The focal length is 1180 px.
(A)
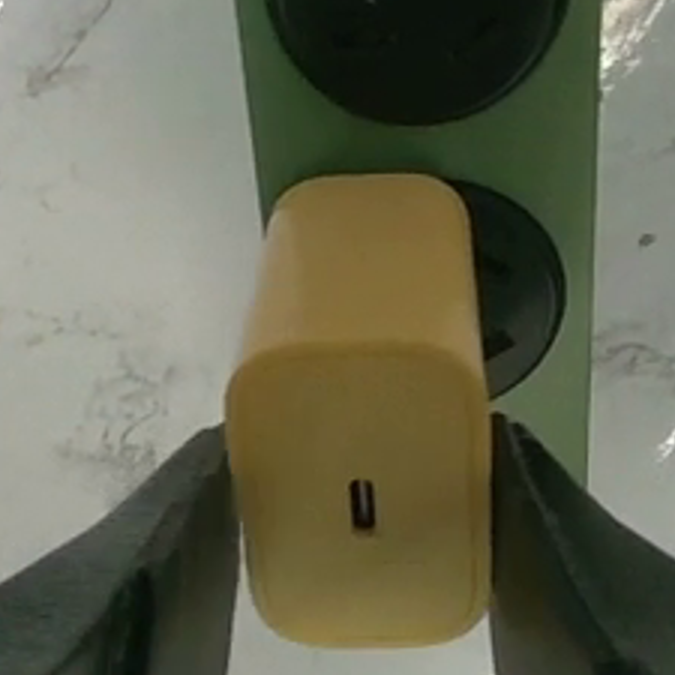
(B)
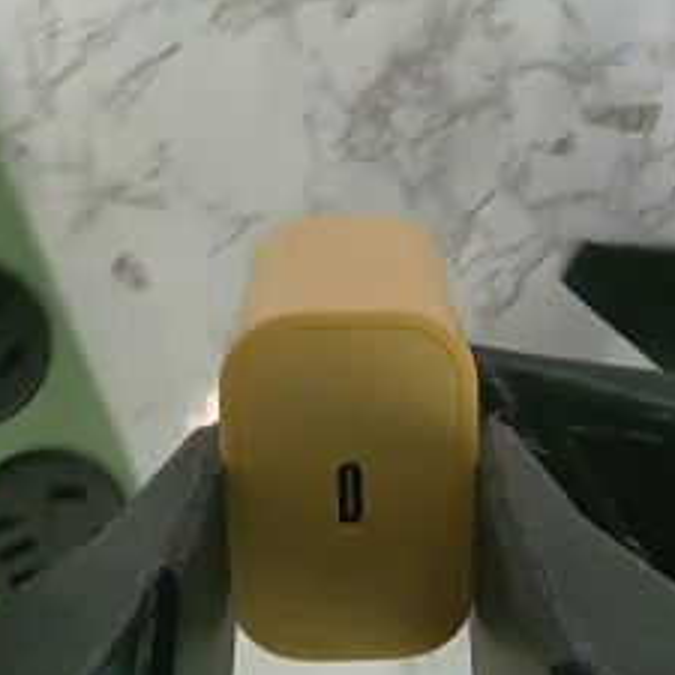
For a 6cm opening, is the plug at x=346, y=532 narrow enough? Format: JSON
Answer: {"estimate": true}
